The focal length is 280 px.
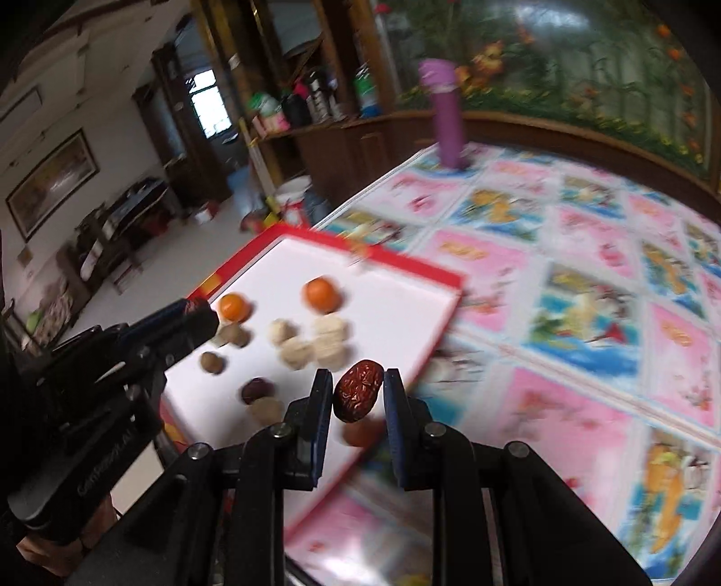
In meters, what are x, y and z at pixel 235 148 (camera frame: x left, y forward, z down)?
(1.950, 3.615, -2.490)

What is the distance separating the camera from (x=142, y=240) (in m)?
2.970

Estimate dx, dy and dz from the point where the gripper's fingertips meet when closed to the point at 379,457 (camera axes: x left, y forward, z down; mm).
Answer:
(-14, 33, 63)

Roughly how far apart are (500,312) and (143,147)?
518.0 centimetres

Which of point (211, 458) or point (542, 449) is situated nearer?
point (211, 458)

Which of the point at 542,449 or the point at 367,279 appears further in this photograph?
the point at 367,279

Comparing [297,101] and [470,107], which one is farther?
[297,101]

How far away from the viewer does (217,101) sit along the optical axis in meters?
3.716

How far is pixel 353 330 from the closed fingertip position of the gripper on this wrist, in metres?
0.108

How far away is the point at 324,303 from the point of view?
0.779 feet

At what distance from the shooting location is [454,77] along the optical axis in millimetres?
327

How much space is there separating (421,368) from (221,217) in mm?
3073

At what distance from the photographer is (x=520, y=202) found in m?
0.332

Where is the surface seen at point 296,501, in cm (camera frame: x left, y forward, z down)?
(4.0, 14.5, 12.9)

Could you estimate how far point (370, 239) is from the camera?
0.336 meters

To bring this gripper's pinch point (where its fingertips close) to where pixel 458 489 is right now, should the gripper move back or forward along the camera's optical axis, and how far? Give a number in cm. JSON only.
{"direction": "back", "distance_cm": 7.7}

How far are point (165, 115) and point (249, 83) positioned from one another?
2.581 m

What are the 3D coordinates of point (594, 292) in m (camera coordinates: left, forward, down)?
(-0.238, 0.202, -0.012)

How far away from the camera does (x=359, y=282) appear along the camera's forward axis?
10.84 inches

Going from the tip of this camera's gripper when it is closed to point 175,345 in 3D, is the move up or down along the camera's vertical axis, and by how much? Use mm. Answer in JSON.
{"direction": "up", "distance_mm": 20}

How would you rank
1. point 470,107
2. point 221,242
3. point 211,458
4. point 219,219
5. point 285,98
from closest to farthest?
point 211,458 → point 470,107 → point 285,98 → point 221,242 → point 219,219

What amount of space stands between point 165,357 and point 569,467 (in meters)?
0.233

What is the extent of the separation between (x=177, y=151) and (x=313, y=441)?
179.97 inches

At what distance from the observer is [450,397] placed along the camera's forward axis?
0.181 metres

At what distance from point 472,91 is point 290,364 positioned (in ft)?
4.361

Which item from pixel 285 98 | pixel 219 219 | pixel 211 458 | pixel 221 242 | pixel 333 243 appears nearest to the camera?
pixel 211 458

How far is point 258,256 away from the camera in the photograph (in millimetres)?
338
